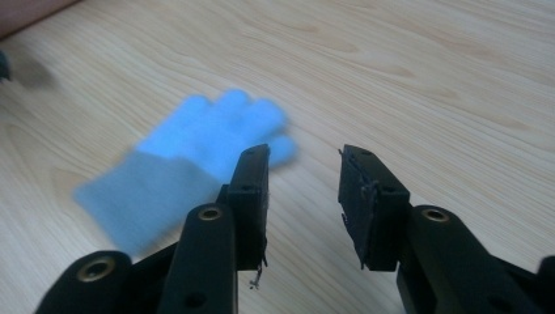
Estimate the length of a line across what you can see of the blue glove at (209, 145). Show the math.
Physical size ≈ 12.6 cm
Endpoints: (96, 217), (275, 105)
Apparent size = sqrt((275 - 96)^2 + (217 - 105)^2) = 211 px
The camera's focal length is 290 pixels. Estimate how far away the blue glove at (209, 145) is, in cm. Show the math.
Depth = focal length * physical size / apparent size = 290 * 12.6 / 211 = 17.3 cm
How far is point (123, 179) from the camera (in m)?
0.16
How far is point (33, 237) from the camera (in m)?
0.16
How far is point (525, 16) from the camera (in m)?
0.26
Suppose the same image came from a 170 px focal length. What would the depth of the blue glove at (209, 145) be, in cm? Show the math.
Depth = focal length * physical size / apparent size = 170 * 12.6 / 211 = 10.2 cm
